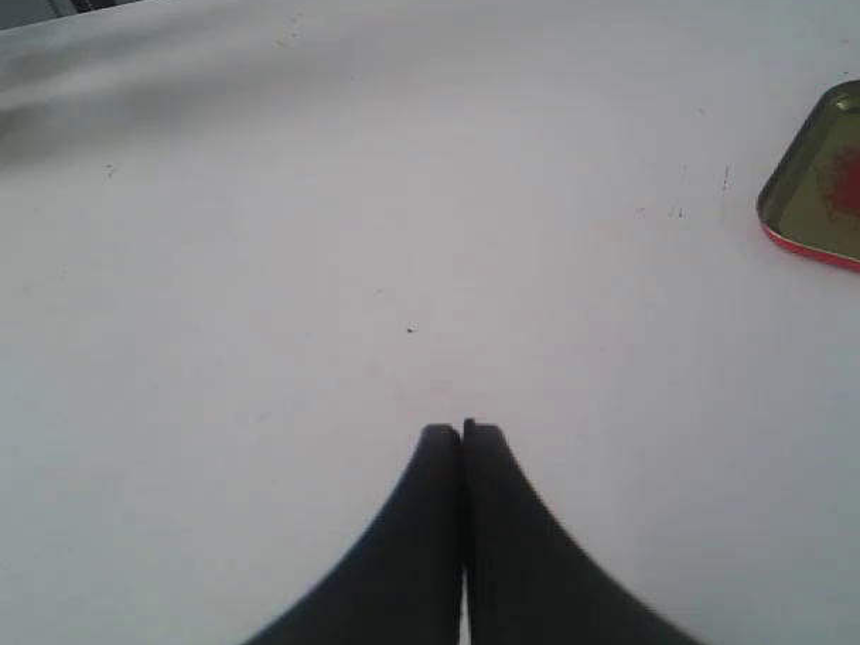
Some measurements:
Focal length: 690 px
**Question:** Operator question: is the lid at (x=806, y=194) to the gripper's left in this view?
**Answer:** nope

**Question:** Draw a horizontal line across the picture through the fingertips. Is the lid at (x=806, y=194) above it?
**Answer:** yep

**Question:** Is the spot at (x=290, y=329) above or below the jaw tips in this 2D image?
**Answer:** above

